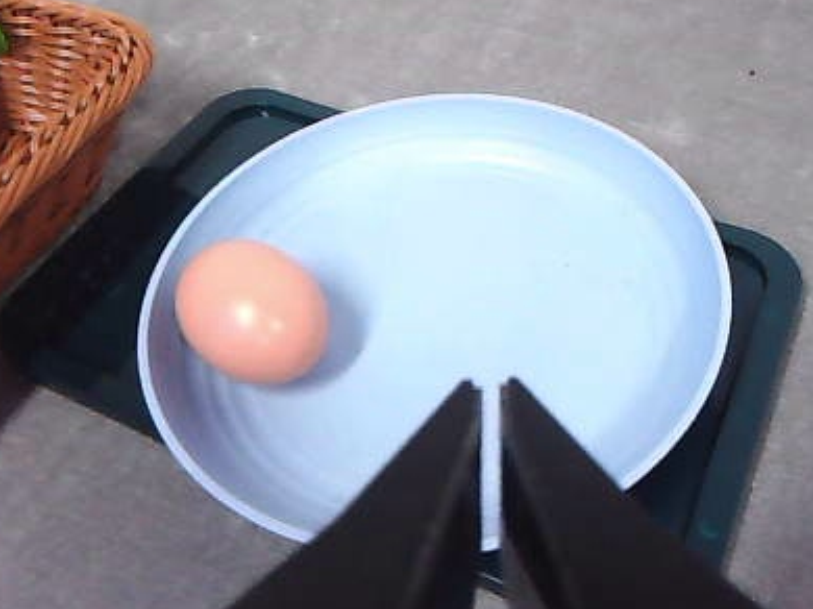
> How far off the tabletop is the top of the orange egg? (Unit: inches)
2.0 inches
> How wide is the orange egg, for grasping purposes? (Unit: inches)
2.1 inches
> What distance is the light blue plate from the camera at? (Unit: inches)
14.4 inches
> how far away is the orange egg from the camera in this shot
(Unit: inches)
11.7 inches
